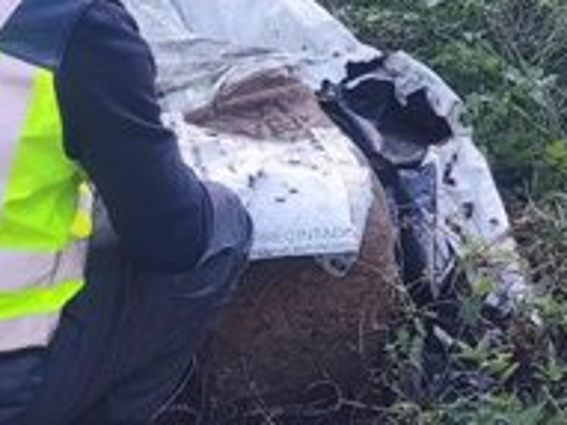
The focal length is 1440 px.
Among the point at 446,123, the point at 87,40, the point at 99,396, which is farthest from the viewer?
the point at 446,123

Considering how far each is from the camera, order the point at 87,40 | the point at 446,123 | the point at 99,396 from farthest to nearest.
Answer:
the point at 446,123, the point at 99,396, the point at 87,40

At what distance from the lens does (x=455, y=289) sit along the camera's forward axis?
3353 millimetres

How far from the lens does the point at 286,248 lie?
3030 mm

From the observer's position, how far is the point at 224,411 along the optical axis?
3.22m

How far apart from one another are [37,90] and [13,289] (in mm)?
377

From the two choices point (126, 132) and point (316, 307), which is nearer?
point (126, 132)

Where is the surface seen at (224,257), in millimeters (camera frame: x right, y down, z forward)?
(-119, 88, 2888)

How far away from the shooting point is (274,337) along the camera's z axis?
3184 millimetres

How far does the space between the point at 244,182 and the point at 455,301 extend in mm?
576

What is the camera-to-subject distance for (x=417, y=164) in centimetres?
353

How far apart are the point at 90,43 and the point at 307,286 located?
0.94 metres

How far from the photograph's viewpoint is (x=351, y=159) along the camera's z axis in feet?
10.7

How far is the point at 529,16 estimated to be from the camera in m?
4.27

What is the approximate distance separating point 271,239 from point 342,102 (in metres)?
0.67

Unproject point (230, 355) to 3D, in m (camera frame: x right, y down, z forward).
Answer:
(-0.12, 0.31, 3.19)

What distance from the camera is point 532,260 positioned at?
11.3ft

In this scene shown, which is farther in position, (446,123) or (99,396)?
(446,123)

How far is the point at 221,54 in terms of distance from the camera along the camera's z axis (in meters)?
3.55

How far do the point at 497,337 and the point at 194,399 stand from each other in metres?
0.69

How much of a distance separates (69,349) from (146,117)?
49 cm

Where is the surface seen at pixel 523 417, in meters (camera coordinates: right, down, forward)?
(0.48, 0.40, 2.89)

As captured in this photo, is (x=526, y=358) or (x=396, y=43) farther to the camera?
(x=396, y=43)
